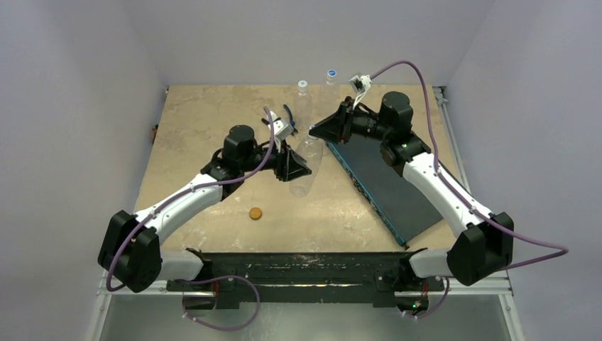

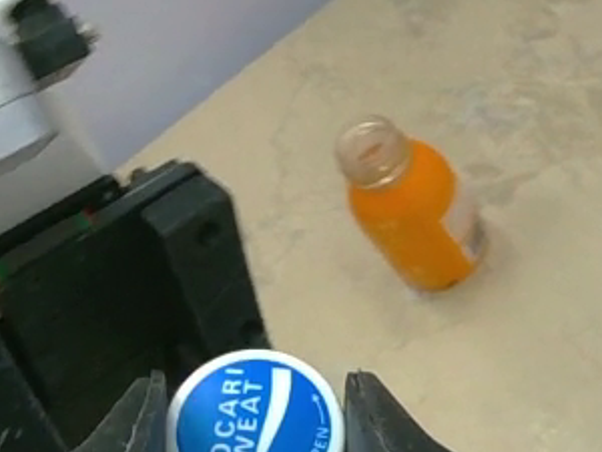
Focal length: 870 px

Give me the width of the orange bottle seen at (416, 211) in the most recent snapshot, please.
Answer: ~2.4 in
